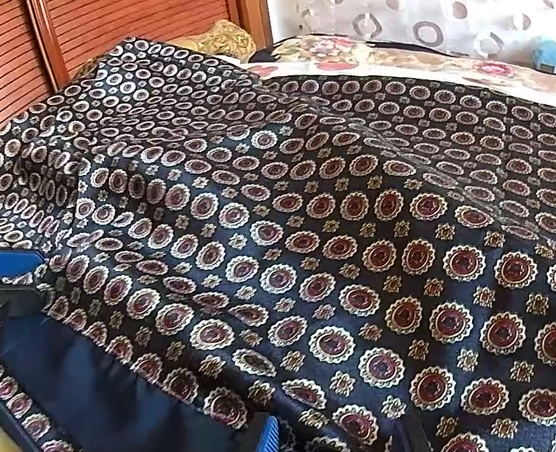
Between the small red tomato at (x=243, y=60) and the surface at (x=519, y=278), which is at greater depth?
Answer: I'd need a view that shows the small red tomato, and this one doesn't.
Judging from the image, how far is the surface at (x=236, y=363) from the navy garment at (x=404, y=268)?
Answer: Approximately 2.9 inches.
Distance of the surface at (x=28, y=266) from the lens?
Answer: 7.8 inches or so.
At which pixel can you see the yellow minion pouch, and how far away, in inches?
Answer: I don't see the yellow minion pouch anywhere in the frame.
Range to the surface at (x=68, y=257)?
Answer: Roughly 7.9 inches from the viewpoint.
